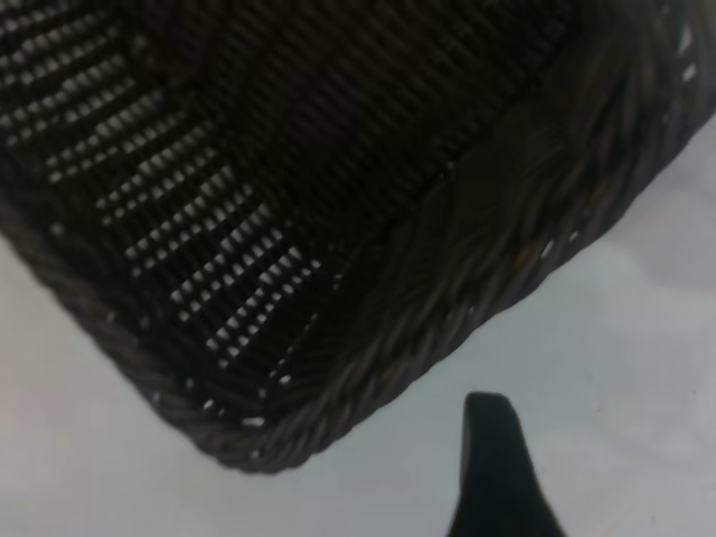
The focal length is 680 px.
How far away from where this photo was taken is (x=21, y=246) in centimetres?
21.7

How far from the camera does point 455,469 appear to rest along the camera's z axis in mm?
303

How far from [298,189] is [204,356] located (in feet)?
0.281

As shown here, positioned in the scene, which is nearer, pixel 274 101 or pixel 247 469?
pixel 247 469

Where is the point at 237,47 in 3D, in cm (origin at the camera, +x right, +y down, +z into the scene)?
(-4.5, -8.9, 26.8)

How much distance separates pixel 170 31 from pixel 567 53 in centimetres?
15.5

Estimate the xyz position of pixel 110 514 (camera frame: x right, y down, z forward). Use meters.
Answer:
(-0.154, 0.153, 0.437)

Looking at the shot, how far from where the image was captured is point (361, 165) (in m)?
0.268

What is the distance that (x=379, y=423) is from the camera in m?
0.314

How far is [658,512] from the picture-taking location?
265 millimetres

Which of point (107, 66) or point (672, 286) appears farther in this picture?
point (107, 66)

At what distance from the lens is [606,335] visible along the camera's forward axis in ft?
0.827

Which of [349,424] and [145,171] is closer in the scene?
[349,424]

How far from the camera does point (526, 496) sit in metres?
0.091

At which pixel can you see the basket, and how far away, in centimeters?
(369, 336), 17.2 centimeters

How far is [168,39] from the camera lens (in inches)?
10.93

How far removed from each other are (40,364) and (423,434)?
250 mm

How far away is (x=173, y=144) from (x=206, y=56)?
0.038m
